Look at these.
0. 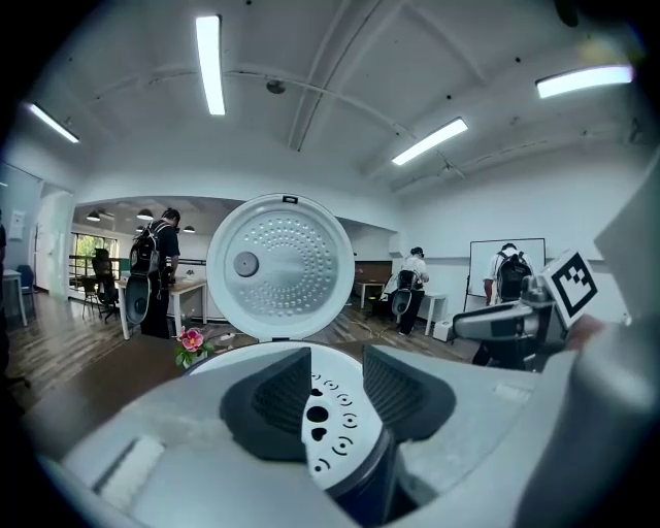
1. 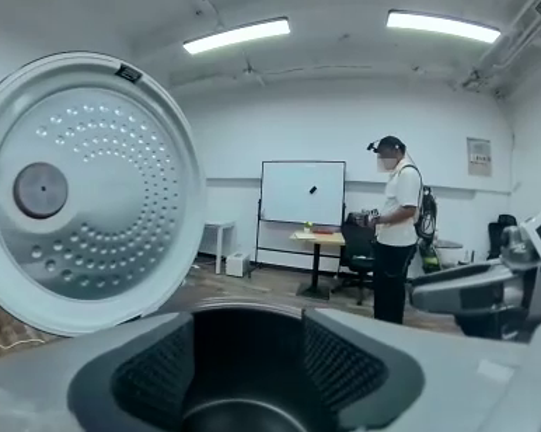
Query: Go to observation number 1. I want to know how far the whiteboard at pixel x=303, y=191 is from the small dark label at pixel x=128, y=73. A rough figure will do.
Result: The distance is about 2.9 metres.
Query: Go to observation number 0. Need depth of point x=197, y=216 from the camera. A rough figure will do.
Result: About 4.2 metres.
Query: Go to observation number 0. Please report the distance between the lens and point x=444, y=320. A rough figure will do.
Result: Roughly 2.5 metres from the viewpoint.
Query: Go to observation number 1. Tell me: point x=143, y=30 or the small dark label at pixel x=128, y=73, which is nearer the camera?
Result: The small dark label at pixel x=128, y=73 sits closer.
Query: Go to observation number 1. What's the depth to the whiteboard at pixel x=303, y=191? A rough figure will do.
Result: The camera is 3.0 metres from the whiteboard at pixel x=303, y=191.
